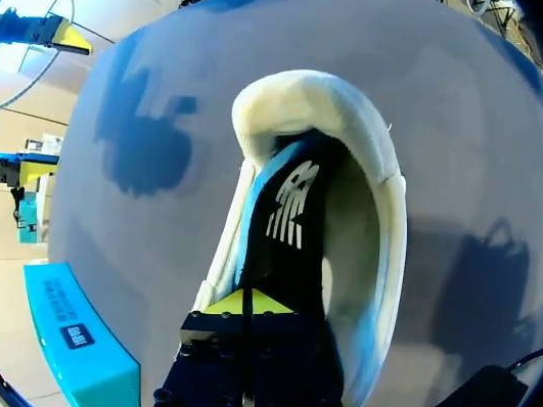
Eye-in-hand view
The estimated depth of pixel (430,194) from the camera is 13.3 cm.
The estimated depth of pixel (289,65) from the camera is 18.2 cm.
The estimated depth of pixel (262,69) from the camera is 19.2 cm.
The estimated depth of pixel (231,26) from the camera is 21.7 cm.
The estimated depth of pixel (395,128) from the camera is 14.6 cm.
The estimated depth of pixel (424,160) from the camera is 13.6 cm.
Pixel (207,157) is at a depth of 20.5 cm.
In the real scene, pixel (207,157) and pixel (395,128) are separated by 17.5 cm, point to point.
